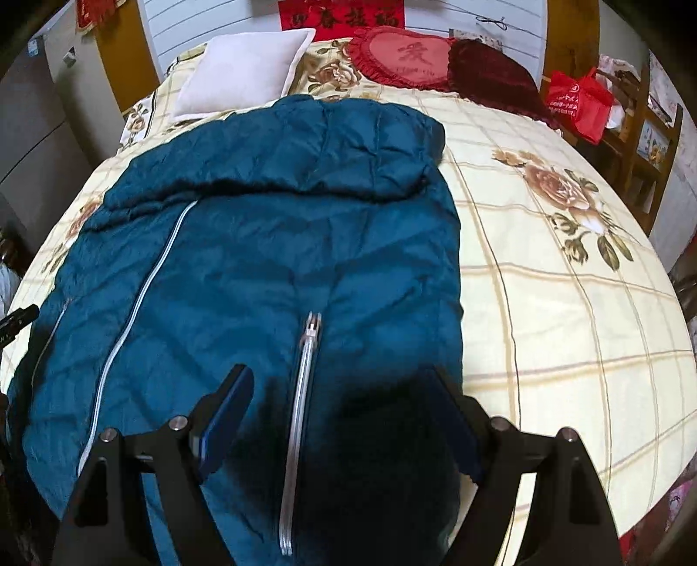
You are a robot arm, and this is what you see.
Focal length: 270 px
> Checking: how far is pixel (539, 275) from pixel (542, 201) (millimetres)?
150 millimetres.
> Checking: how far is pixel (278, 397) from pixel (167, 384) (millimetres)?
79 millimetres.
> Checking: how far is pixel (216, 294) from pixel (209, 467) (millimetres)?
140 millimetres.
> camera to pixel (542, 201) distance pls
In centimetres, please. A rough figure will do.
26 centimetres.
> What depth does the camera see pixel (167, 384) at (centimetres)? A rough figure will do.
14 centimetres.
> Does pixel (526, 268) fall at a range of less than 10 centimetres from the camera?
Nope.
